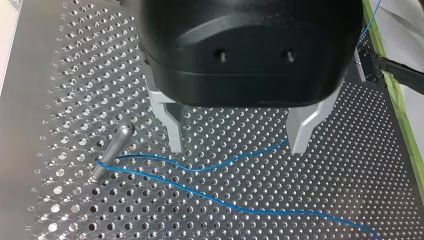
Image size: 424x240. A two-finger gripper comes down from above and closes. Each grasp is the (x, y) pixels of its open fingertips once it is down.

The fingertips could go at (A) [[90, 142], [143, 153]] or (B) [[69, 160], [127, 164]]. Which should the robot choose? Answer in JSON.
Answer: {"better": "A", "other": "slips"}

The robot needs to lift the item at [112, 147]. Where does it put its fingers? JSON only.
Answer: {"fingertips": [[97, 140], [136, 151]]}

